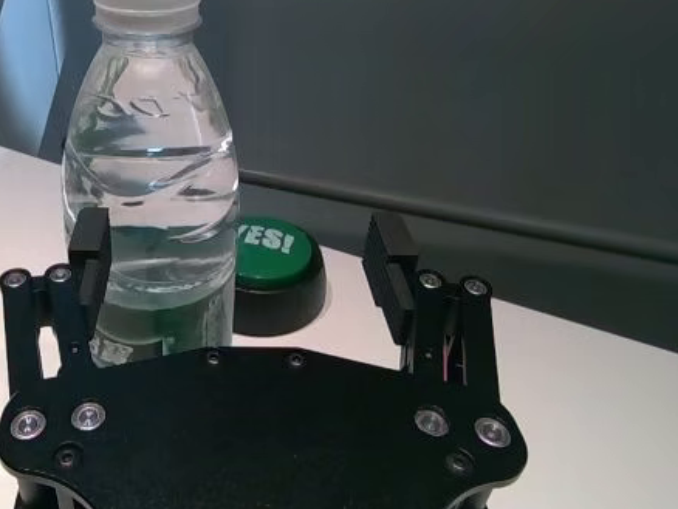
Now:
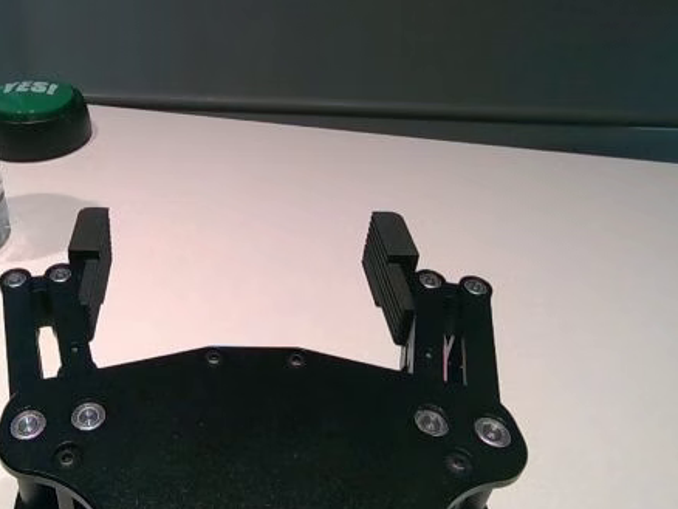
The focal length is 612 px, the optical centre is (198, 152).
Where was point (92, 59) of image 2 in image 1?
[297, 125]
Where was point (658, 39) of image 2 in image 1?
out of view
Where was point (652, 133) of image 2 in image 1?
out of view
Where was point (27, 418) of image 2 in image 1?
on the gripper
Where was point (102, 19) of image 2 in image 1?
[316, 85]
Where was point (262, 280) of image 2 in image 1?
out of view
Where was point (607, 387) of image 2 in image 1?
out of view
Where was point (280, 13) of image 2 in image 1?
[533, 102]
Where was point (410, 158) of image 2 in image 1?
out of view
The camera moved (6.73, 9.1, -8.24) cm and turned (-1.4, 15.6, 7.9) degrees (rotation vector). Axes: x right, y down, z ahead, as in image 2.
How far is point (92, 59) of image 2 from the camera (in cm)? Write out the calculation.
Same point in image 1: (297, 125)
Lens distortion: small
With the camera's turn undone = (297, 125) rotated by (1.4, -15.6, -7.9) degrees = (124, 108)
Shift in y = 108 - 59 = 49 px
Pixels from centre = 108 - 152 = -44 px
Depth = (focal length × move down - pixels from centre × move ahead) / shift = (612 × 9.1 - (-44) × (-8.24)) / 49 = (5569.2 - 362.56) / 49 = 5206.64 / 49 = 106.3 cm
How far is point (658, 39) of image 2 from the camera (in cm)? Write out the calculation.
Same point in image 1: out of view, so can't triangulate
Estimated depth ≈ 93.5 cm
